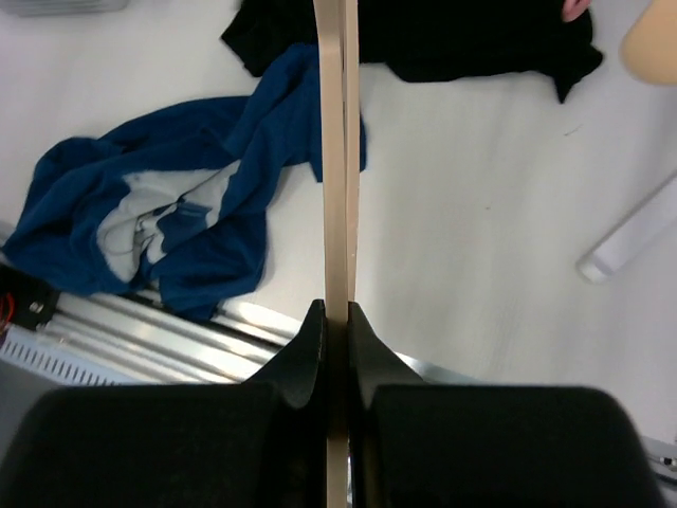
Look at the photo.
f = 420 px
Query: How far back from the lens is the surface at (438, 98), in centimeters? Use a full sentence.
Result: The camera sees the surface at (438, 98) at a depth of 49.1 cm.
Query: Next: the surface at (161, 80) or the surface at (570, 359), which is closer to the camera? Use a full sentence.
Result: Between the surface at (570, 359) and the surface at (161, 80), the nearer to the camera turns out to be the surface at (570, 359).
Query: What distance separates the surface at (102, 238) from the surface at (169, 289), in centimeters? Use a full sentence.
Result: The Euclidean distance from the surface at (102, 238) to the surface at (169, 289) measures 9.1 cm.
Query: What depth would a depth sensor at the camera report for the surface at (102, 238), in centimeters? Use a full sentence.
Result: The surface at (102, 238) is at a depth of 45.3 cm.
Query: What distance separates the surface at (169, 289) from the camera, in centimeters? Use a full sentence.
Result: From the lens, the surface at (169, 289) is about 48.1 cm away.
